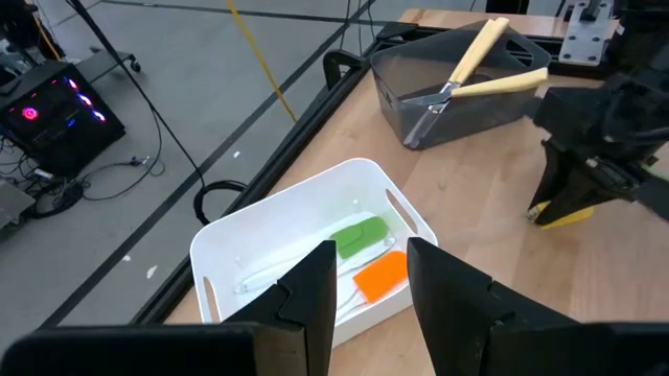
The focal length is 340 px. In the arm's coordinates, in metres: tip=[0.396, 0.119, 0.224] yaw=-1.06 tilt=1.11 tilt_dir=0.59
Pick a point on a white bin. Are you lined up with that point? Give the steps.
White bin: at (262, 235)
Spot straight below the gripper: below the image
Gap right in the image ≈ -0.117 m
Gap up in the image ≈ 0.148 m
Image right, in the arm's axes = (cos(yaw), sin(yaw)) = (cos(-1.06), sin(-1.06)) = (0.489, -0.872)
Image up, in the arm's axes = (-sin(yaw), cos(yaw)) = (0.872, 0.489)
Move = gap right * image right + gap up * image up = -0.117 * (0.489, -0.872) + 0.148 * (0.872, 0.489) = (0.072, 0.174) m
Target = tip + move = (0.396, 0.119) + (0.072, 0.174) = (0.468, 0.293) m
Distance to move = sqrt(0.072^2 + 0.174^2) = 0.188 m
Lined up (within 0.02 m)? 0.188 >= 0.02, so no
